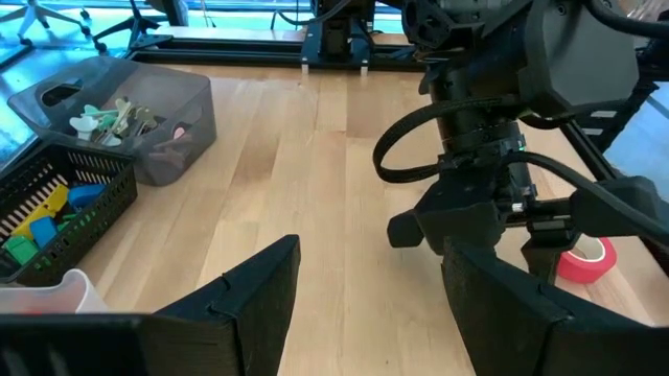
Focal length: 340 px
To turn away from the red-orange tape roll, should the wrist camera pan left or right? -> left
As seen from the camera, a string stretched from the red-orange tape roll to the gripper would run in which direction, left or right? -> left
